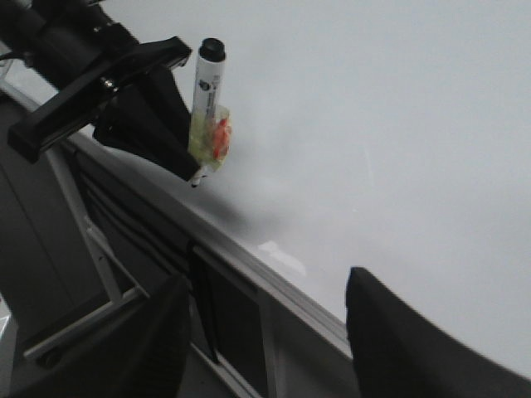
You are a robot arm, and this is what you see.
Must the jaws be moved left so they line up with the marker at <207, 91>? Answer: Yes
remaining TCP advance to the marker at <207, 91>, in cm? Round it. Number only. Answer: 15
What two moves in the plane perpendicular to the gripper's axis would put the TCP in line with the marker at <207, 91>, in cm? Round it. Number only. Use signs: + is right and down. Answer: [-4, -4]
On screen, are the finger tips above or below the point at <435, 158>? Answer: Below
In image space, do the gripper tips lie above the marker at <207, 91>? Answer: No
